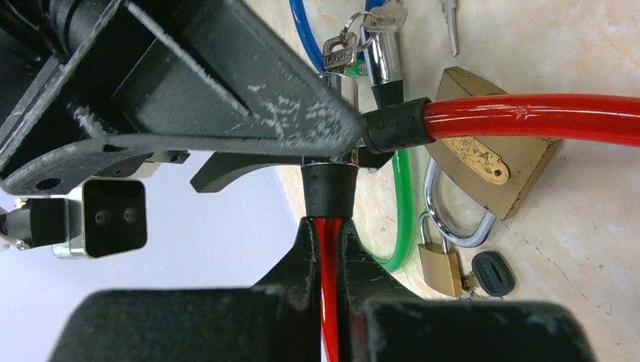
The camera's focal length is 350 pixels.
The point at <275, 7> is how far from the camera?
43.8 centimetres
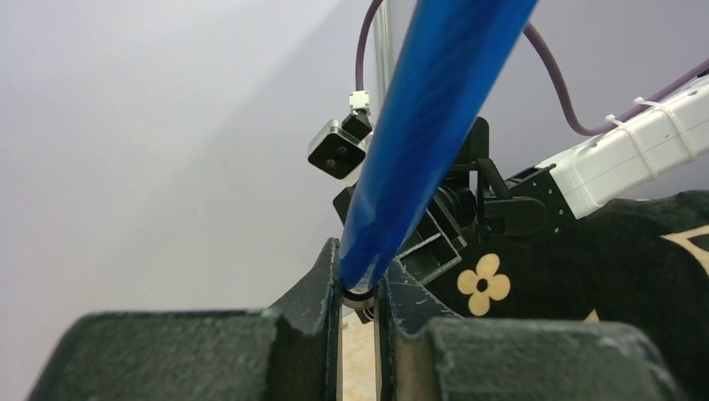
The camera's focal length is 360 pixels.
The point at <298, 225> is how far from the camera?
82.9 centimetres
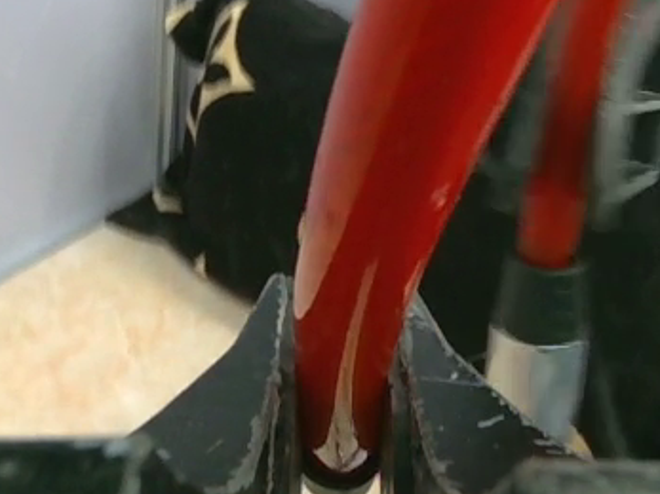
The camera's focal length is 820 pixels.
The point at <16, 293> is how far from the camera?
85.0 centimetres
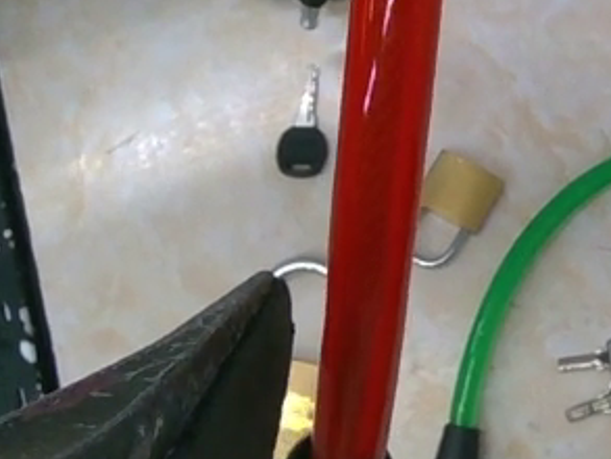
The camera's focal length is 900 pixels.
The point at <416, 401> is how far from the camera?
45.1 centimetres
